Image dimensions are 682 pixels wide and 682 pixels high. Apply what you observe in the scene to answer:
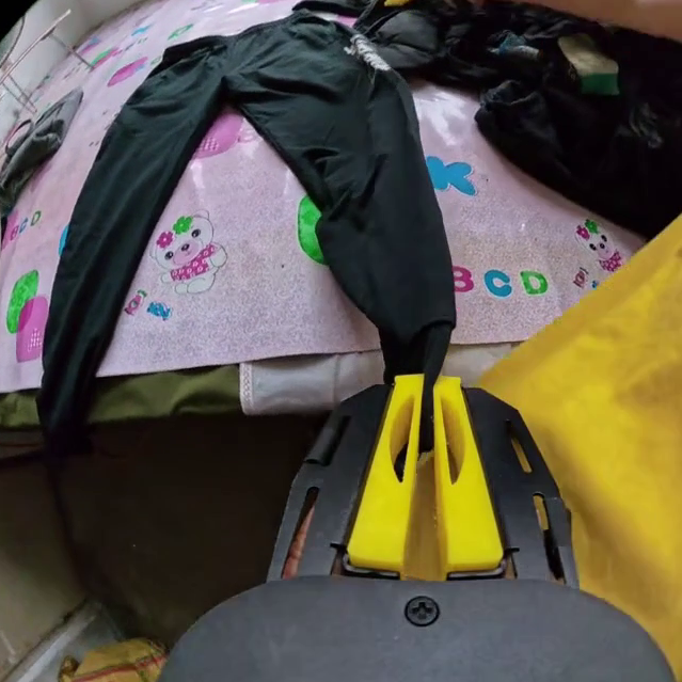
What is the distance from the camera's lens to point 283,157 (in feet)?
1.609

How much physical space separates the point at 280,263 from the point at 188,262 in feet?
0.535

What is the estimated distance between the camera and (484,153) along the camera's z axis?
1.635ft

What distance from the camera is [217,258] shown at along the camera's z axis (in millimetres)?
465

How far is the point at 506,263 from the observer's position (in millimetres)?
446

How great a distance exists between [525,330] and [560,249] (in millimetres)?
205

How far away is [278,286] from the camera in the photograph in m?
0.437

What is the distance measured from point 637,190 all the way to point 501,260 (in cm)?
41.7

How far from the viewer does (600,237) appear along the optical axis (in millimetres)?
465

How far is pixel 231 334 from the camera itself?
43.9 cm

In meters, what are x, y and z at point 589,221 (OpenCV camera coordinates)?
(0.510, -0.285, 0.473)

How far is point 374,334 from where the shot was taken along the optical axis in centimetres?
41.6

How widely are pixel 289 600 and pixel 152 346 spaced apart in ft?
1.606

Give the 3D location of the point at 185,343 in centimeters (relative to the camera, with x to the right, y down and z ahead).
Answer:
(-23.9, -0.3, 43.7)

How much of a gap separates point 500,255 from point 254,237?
39.9cm

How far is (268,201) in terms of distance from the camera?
47.4 cm

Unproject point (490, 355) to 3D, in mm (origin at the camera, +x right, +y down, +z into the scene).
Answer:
(228, 19, 421)

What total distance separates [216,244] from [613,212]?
799 millimetres
